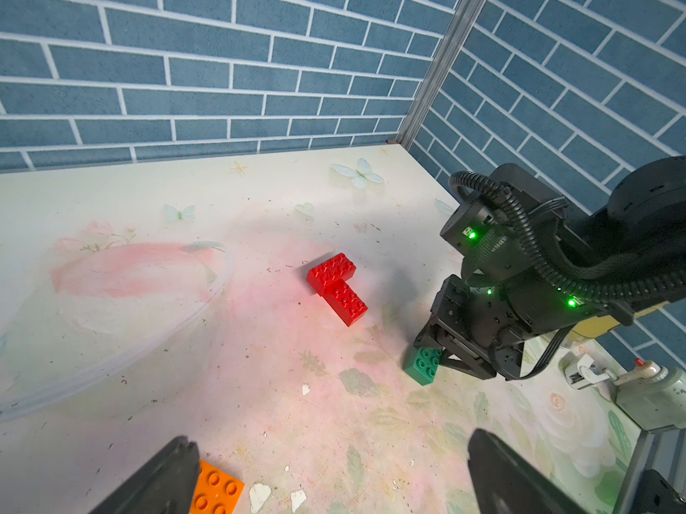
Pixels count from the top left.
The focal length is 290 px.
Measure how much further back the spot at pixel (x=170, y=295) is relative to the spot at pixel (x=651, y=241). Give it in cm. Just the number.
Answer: 16
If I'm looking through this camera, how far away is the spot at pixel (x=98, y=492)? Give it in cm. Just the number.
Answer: 21
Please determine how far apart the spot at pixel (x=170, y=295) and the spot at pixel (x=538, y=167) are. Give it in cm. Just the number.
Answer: 68
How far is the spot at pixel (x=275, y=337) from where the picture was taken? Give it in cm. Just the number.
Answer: 33
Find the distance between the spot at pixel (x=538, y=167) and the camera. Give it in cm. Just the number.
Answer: 60
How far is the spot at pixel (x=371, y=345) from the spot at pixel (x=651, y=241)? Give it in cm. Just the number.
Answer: 27
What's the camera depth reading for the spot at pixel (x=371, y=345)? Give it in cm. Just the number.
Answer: 37
